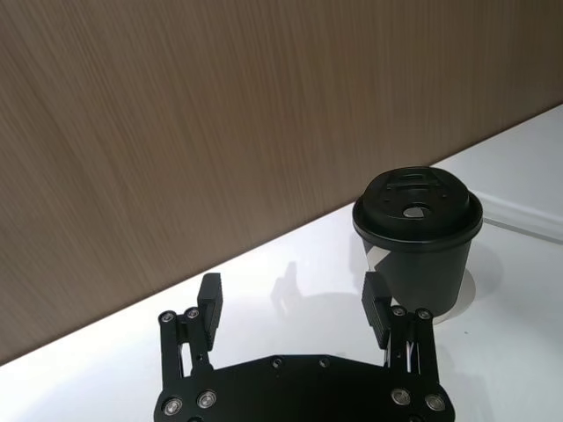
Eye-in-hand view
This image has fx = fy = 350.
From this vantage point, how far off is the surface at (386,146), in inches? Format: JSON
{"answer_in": 18.2}
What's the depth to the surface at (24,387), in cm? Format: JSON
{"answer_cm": 30.6}
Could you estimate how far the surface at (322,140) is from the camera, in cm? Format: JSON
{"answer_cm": 41.3}
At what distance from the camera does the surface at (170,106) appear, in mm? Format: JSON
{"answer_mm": 322}
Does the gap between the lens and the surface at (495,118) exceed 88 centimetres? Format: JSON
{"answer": false}
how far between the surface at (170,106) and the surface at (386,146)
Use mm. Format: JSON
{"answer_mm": 283}
